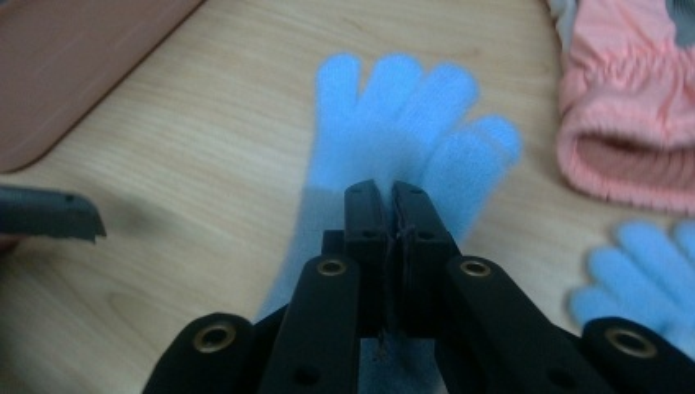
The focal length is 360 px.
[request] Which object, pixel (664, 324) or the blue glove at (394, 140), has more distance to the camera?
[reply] the blue glove at (394, 140)
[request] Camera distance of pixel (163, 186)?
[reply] ~0.205 m
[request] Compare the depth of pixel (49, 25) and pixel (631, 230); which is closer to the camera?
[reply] pixel (631, 230)
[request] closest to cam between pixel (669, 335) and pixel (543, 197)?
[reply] pixel (669, 335)
